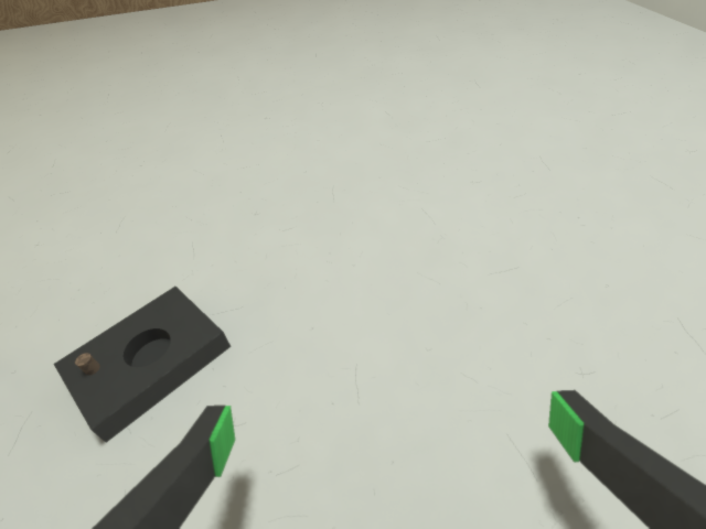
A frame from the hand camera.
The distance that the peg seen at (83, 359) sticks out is 9 mm.
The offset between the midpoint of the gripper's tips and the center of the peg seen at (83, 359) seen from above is 149 mm.
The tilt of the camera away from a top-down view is 46°.
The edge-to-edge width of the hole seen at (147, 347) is 23 mm.
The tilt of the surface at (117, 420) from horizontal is 90°.
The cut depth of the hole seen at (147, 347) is 9 mm.
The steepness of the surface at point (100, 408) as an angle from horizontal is 0°.
